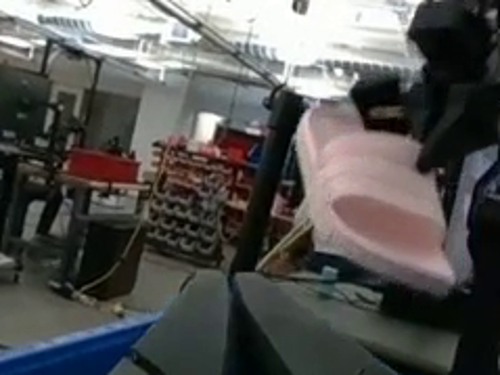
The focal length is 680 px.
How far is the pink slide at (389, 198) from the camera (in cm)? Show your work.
Real span ≈ 10.2 cm
Edge pixels: (309, 214), (437, 189)
Span in pixels = √((437 - 309)² + (214 - 189)²) = 130 px
Distance = focal length × real span / span in pixels = 680 × 10.2 / 130 = 53.4 cm
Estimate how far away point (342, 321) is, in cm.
122.0
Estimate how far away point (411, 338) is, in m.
1.203
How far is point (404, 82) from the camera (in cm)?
61.1
